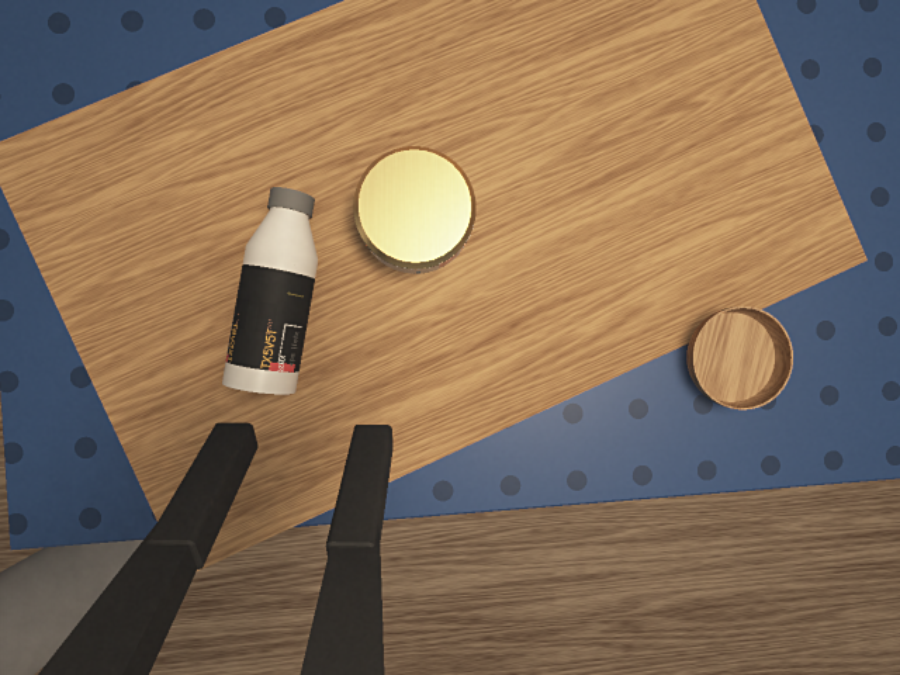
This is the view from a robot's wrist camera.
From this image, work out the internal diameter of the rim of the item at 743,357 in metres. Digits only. 0.07
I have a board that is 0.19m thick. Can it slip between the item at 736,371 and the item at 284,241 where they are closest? yes
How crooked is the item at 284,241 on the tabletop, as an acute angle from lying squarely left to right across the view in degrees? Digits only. 80
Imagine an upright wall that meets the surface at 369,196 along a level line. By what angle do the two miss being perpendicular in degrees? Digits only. 0
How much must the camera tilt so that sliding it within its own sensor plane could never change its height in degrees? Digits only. 3
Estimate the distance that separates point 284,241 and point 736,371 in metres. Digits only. 0.35
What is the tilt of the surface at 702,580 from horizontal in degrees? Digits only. 0
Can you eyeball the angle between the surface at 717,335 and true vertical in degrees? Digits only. 90
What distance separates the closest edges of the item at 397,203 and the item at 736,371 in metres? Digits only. 0.19
